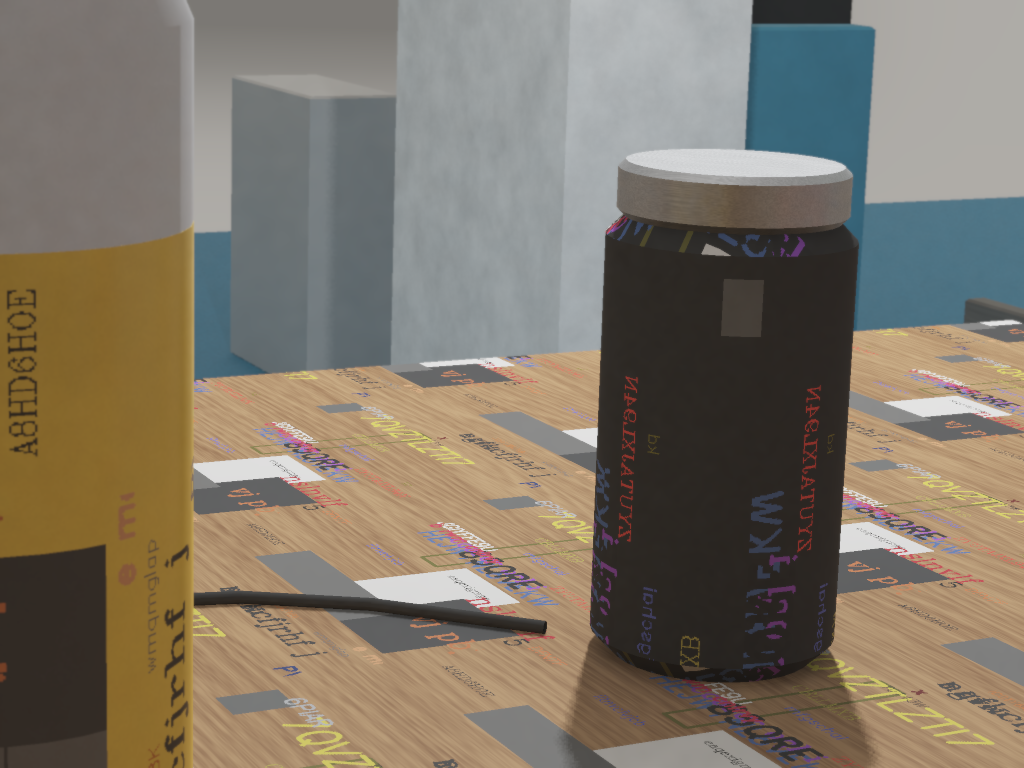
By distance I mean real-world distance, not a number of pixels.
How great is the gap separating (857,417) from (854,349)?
14.0cm

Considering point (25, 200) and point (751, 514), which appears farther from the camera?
point (751, 514)

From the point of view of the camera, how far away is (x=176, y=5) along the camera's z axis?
1.342 feet

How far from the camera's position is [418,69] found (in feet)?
8.685

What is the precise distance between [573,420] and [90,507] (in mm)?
543

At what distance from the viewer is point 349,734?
597 mm

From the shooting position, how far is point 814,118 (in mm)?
2857

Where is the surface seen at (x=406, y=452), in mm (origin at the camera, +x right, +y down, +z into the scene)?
(-39, 25, 881)

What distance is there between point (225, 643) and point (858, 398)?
40.6cm

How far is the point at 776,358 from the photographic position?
620 millimetres

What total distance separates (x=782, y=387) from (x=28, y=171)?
11.06 inches

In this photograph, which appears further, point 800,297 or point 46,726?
point 800,297

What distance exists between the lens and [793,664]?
64.4 cm

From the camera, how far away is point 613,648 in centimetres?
65.3

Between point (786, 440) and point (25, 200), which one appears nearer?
point (25, 200)

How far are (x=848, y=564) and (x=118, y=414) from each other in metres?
0.396

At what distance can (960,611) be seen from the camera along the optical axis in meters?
0.712

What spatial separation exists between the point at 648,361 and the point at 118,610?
0.797ft

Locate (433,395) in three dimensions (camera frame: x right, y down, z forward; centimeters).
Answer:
(-3.2, 0.5, 97.5)

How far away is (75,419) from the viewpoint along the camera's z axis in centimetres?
39.9

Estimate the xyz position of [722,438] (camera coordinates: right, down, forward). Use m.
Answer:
(0.055, 0.014, 0.623)
